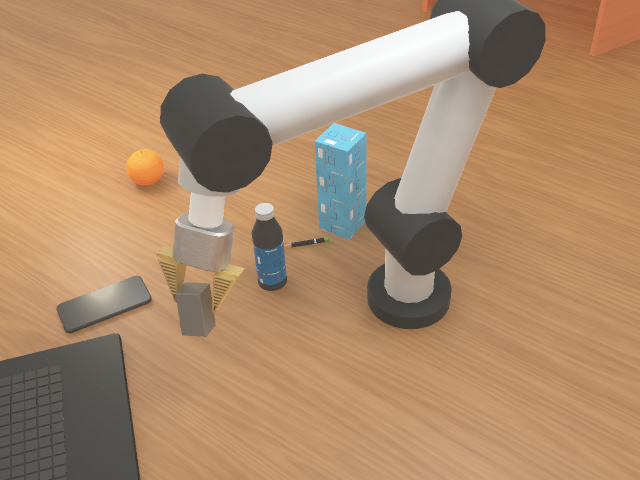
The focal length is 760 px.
From where the picture was taken, the box located at (341, 179) is about 1.33 m away.
distance from the block located at (195, 309) to the box located at (341, 179) is roughly 0.41 m
Between the phone located at (103, 304) and the block located at (195, 309), the one that lies farther from the camera is the phone.
